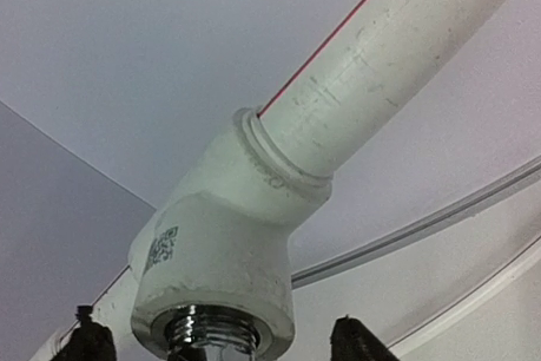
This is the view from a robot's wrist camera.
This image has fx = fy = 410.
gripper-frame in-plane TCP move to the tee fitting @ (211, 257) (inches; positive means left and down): (0, -1)
